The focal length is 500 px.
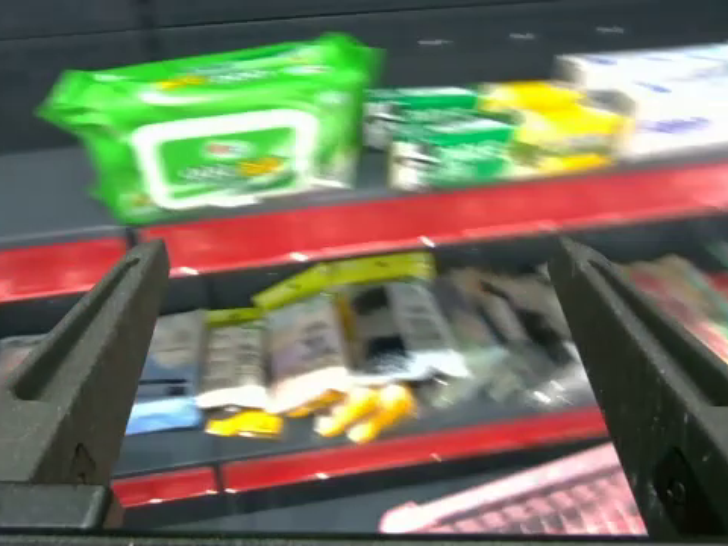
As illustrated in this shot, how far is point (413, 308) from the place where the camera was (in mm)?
903

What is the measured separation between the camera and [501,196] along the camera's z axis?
1.446 feet

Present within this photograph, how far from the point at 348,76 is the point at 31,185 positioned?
0.950 feet

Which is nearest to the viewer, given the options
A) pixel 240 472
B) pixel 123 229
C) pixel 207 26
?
pixel 123 229

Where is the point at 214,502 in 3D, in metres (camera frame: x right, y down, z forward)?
(-0.260, 0.401, 0.842)

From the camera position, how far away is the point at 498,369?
3.326 feet

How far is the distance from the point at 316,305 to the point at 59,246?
53.7cm

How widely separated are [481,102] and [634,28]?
1.454ft

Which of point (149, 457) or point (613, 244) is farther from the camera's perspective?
point (613, 244)

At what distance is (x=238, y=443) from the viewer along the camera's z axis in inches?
30.67

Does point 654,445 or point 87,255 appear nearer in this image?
point 654,445

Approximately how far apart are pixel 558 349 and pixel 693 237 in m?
0.36

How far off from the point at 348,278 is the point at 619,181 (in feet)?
1.76

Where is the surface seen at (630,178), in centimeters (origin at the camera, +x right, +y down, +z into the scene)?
(23.0, -8.3, 45.3)

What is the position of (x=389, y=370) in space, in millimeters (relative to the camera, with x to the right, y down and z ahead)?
(40, 162, 826)

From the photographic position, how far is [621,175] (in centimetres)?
44.9

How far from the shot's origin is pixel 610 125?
42.7 cm

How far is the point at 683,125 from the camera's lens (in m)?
0.44

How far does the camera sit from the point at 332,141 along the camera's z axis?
1.211 ft

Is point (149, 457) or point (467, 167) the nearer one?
point (467, 167)

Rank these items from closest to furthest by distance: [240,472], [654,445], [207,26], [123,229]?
[654,445]
[123,229]
[207,26]
[240,472]

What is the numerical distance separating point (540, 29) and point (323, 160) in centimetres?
46.6

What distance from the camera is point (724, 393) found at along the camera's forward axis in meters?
0.09
